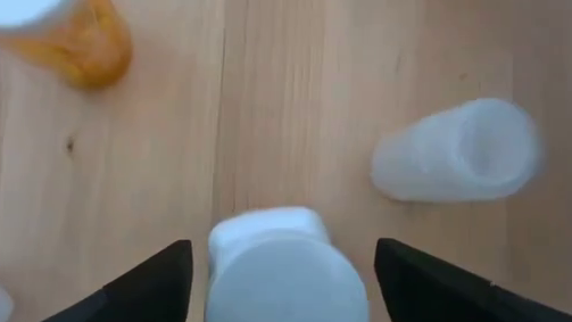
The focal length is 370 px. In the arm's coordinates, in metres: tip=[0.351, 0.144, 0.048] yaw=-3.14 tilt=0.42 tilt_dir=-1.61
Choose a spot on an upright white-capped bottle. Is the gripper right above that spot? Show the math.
Upright white-capped bottle: at (286, 304)
Where the gripper would land: (293, 258)
Offset right in the image: about -0.005 m
Offset up in the image: about -0.008 m
Image right, in the arm's axes = (cos(yaw), sin(yaw)) = (cos(-3.14), sin(-3.14)) = (-1.000, -0.002)
Image up, in the arm's axes = (-sin(yaw), cos(yaw)) = (0.002, -1.000)
Move = offset right * image right + offset up * image up = -0.005 * (-1.000, -0.002) + (-0.008) * (0.002, -1.000) = (0.005, 0.008) m
New position = tip + move = (0.351, 0.144) + (0.005, 0.008) = (0.356, 0.152) m
Distance to move = sqrt(0.005^2 + 0.008^2) = 0.009 m
Lined up (within 0.02 m)? 0.009 < 0.02, so yes
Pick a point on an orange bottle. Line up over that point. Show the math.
Orange bottle: at (65, 32)
Where the gripper would land: (293, 258)
Offset right in the image: about -0.072 m
Offset up in the image: about 0.070 m
Image right, in the arm's axes = (cos(yaw), sin(yaw)) = (cos(-3.14), sin(-3.14)) = (-1.000, -0.002)
Image up, in the arm's axes = (-sin(yaw), cos(yaw)) = (0.002, -1.000)
Move = offset right * image right + offset up * image up = -0.072 * (-1.000, -0.002) + 0.070 * (0.002, -1.000) = (0.072, -0.070) m
New position = tip + move = (0.351, 0.144) + (0.072, -0.070) = (0.423, 0.074) m
Distance to move = sqrt(0.072^2 + (-0.070)^2) = 0.100 m
Lined up to begin with (within 0.02 m)? 0.100 >= 0.02, so no
